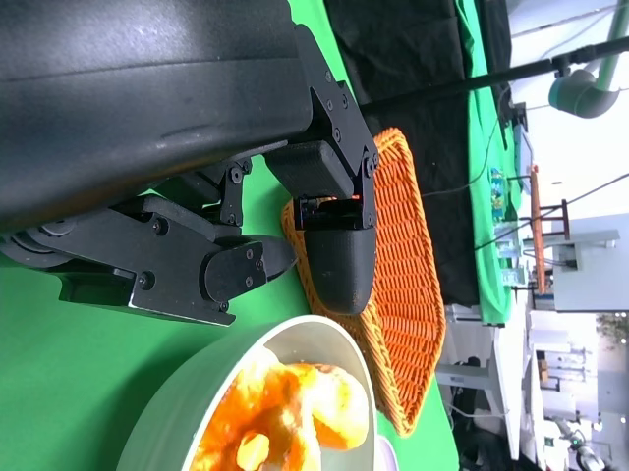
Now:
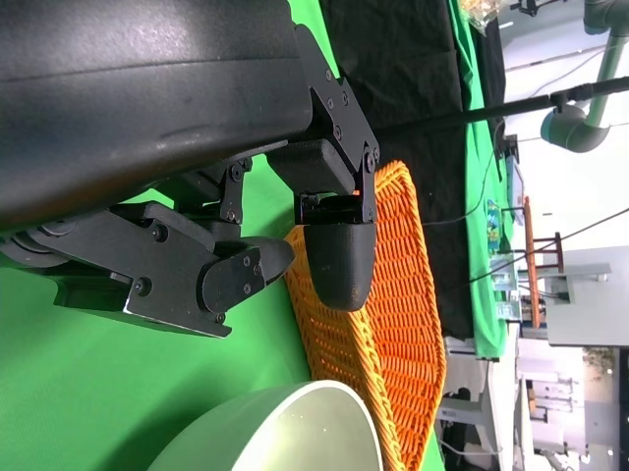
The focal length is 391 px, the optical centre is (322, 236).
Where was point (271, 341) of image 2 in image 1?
[277, 298]
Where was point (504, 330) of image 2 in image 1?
[510, 296]
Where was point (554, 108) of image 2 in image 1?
[556, 72]
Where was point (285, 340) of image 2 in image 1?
[290, 298]
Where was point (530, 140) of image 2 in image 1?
[539, 108]
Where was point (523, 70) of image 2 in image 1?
[532, 34]
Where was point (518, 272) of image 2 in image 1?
[524, 240]
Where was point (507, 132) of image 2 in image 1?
[515, 101]
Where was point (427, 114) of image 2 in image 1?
[428, 83]
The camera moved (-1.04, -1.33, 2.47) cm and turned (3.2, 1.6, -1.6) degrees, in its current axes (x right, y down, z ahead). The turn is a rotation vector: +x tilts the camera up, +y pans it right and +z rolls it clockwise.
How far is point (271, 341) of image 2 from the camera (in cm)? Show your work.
In image 1: (277, 298)
Lens distortion: small
With the camera's turn undone = (277, 298) rotated by (-3.2, -1.6, 1.6) degrees = (263, 319)
Parallax in y = 319 - 341 = -22 px
Pixels from centre = 319 - 236 = 83 px
Depth = (focal length * move down - pixels from centre * move ahead) / parallax = (391 * (-1.33) - 83 * 2.47) / (-22) = (-520.03 - 205.01) / (-22) = -725.04 / (-22) = 33.0 cm
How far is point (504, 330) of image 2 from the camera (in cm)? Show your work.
In image 1: (510, 296)
Lens distortion: small
With the camera's turn undone = (510, 296) rotated by (-3.2, -1.6, 1.6) degrees = (497, 323)
Parallax in x = 497 - 504 = -7 px, too small to triangulate
Depth: about 105.0 cm
